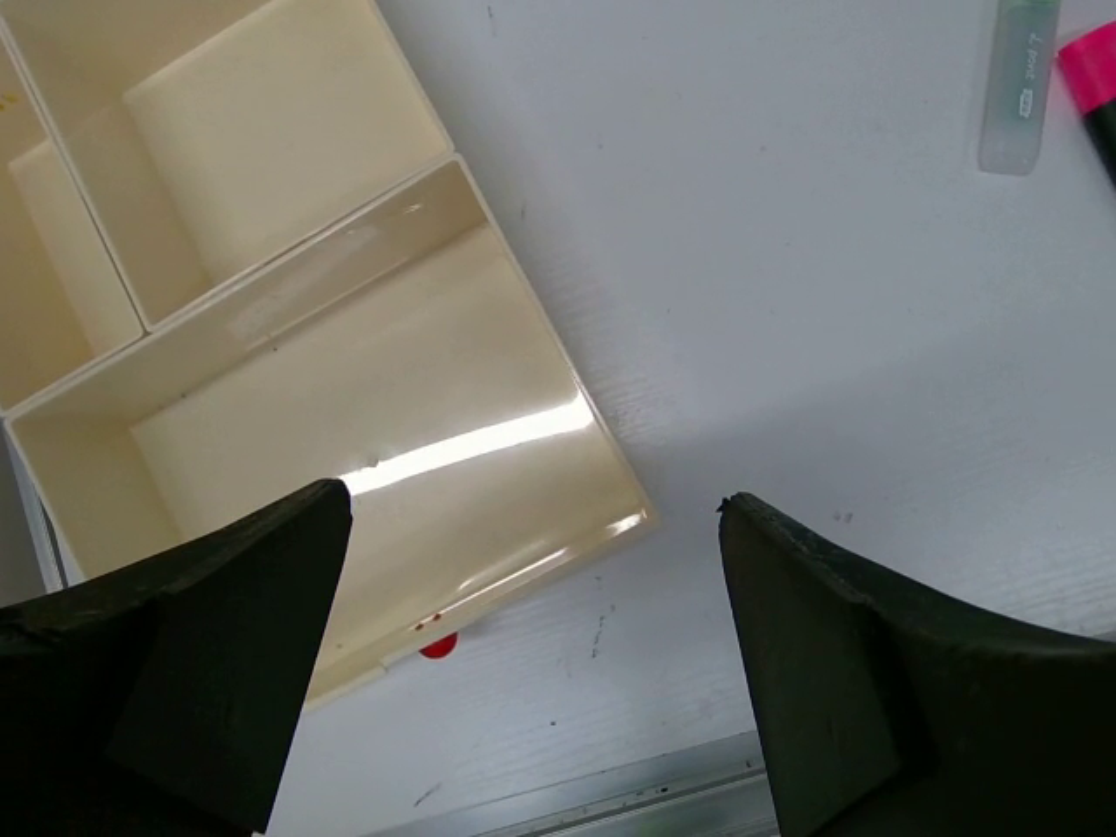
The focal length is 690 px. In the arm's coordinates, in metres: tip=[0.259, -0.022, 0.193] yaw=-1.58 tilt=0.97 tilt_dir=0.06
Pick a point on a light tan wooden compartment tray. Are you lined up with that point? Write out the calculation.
Light tan wooden compartment tray: at (316, 438)
Spot straight below the gripper: (586, 490)
Offset right in the image ~ -0.135 m
Offset up in the image ~ 0.025 m
Image right, in the arm's axes = (cos(yaw), sin(yaw)) = (cos(-1.58), sin(-1.58)) = (-0.009, -1.000)
Image up, in the arm's axes = (-sin(yaw), cos(yaw)) = (1.000, -0.009)
Move = offset right * image right + offset up * image up = -0.135 * (-0.009, -1.000) + 0.025 * (1.000, -0.009) = (0.026, 0.135) m
Goal = tip + move = (0.259, -0.022) + (0.026, 0.135) = (0.285, 0.113) m
Length of the move = sqrt(0.026**2 + 0.135**2) = 0.137 m
Lined up (within 0.02 m)? 0.137 >= 0.02, so no
